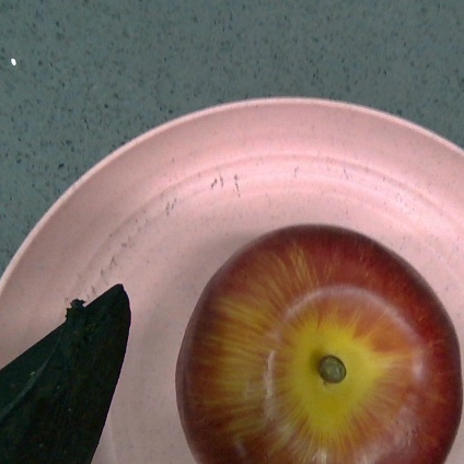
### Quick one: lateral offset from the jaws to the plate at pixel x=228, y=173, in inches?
1.1in left.

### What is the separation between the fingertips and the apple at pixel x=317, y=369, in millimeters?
15mm in a straight line.

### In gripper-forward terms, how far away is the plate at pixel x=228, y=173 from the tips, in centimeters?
Approximately 9.2cm.

